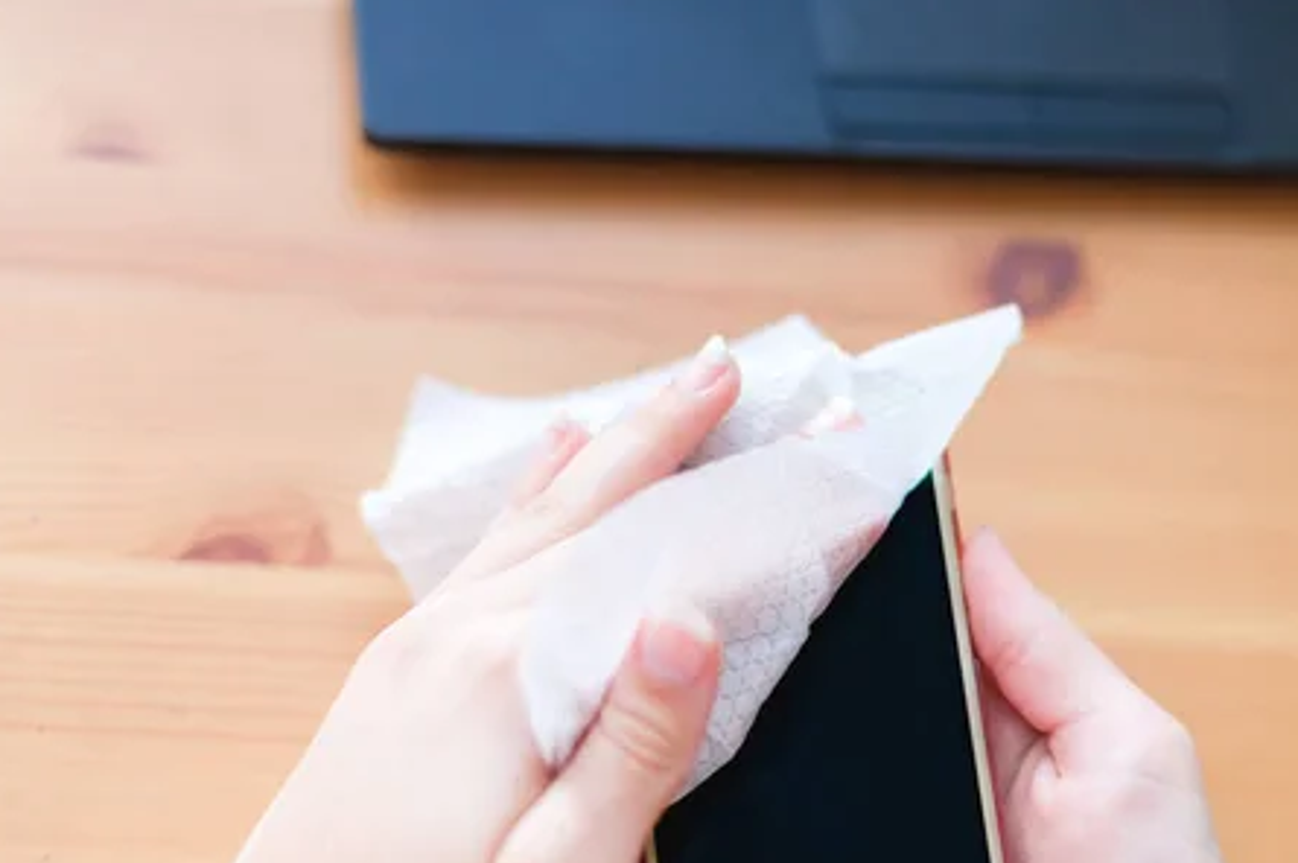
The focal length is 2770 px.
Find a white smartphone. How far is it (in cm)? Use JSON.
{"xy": [844, 861], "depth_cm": 56.3}
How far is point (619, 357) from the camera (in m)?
0.619
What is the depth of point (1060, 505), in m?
0.625
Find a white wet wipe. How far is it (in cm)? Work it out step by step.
Position in the image: (704, 514)
Edges: (418, 596), (1019, 333)
Apparent span = sqrt((1019 - 418)**2 + (596 - 333)**2) = 656 px
Physical span ~ 13.3 cm
Distance = focal length * physical span / apparent span = 2770 * 13.3 / 656 = 56.2 cm
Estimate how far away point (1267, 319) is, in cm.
65.0
